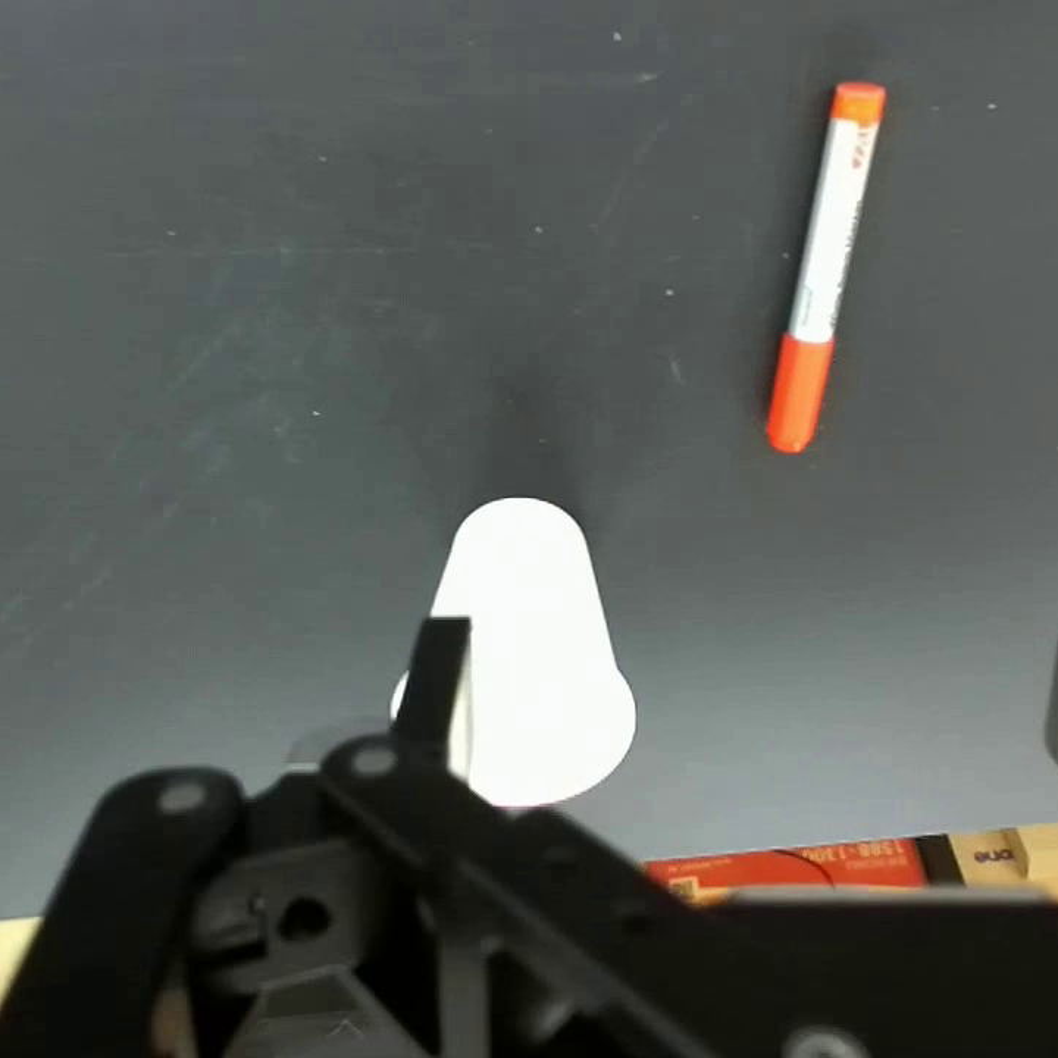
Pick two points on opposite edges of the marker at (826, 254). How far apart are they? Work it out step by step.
Physical span ≈ 14.1 cm
Opposite edges: (785, 450), (863, 83)
Apparent span = √((863 − 785)² + (450 − 83)²) = 375 px
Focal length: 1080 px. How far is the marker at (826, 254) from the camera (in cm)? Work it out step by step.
Distance from the camera = focal length × physical span ÷ apparent span = 1080 × 14.1 ÷ 375 = 40.6 cm
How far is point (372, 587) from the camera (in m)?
0.499
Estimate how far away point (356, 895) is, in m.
0.115
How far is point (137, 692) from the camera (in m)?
0.535
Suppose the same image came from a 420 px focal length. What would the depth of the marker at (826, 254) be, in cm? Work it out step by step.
Distance from the camera = focal length × physical span ÷ apparent span = 420 × 14.1 ÷ 375 = 15.8 cm
